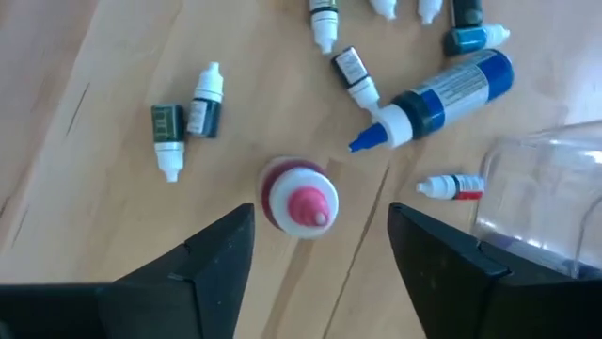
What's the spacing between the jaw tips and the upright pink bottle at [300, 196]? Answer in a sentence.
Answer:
Measured at the fingertips, my distance to the upright pink bottle at [300, 196] is 0.014 m.
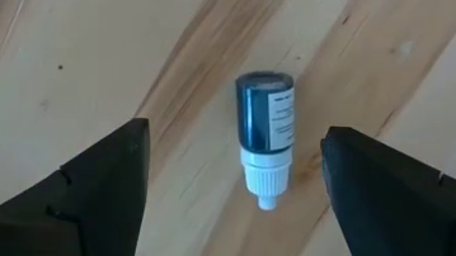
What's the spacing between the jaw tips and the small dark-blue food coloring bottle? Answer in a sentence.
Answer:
Measured at the fingertips, my distance to the small dark-blue food coloring bottle is 0.024 m.
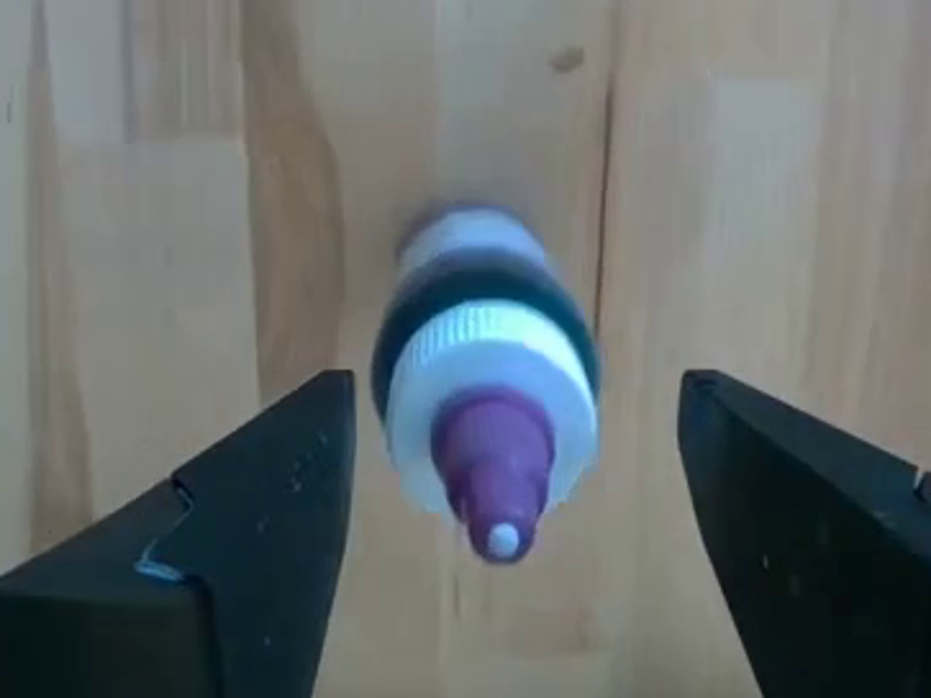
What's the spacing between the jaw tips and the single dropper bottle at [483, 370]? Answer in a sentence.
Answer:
Measured at the fingertips, my distance to the single dropper bottle at [483, 370] is 0.010 m.
